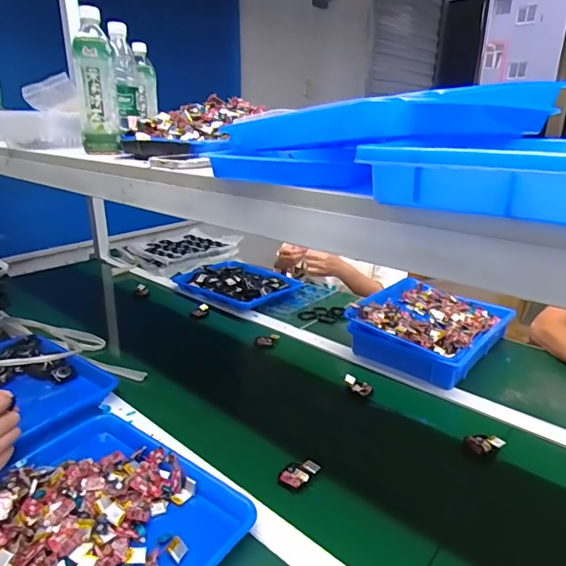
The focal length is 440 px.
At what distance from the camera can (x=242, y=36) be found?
7.228 feet

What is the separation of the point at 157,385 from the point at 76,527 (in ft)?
1.147

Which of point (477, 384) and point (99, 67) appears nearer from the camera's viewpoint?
point (99, 67)

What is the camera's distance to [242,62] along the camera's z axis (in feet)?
7.410

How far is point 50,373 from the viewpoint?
0.824 meters

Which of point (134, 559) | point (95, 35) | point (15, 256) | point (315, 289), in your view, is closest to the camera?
point (134, 559)

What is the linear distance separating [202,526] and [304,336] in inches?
19.57

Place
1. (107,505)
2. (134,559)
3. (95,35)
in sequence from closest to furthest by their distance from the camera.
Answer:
(134,559), (107,505), (95,35)

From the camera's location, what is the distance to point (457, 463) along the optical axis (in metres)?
0.646

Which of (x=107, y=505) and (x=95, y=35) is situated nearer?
(x=107, y=505)

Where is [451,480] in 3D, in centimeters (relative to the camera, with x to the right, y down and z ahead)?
(23.5, 27.6, 62.4)

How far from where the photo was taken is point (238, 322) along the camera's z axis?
1.066 meters

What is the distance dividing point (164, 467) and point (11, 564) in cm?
19.3

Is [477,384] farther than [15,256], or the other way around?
[15,256]

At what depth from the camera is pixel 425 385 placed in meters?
0.847

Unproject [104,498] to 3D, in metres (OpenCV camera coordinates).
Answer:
(-0.221, 0.268, 0.552)

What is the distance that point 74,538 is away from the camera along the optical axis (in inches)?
19.67

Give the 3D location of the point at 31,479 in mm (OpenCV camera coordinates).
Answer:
(-323, 252, 571)

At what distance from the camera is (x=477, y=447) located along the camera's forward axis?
0.670 meters

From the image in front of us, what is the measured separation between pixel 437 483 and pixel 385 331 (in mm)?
315

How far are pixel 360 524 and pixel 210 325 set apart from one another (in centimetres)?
62.0

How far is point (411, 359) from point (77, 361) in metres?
0.635

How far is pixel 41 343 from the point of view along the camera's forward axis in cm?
92.2
